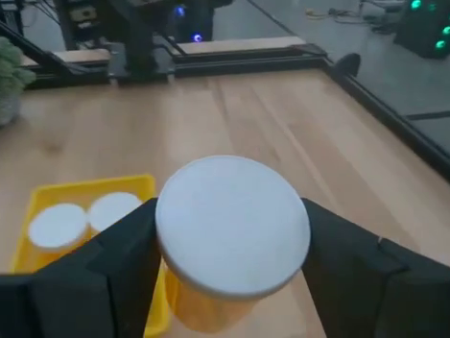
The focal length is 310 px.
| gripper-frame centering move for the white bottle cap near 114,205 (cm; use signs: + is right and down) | (-8, 7) |
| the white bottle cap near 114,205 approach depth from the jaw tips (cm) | 14 |
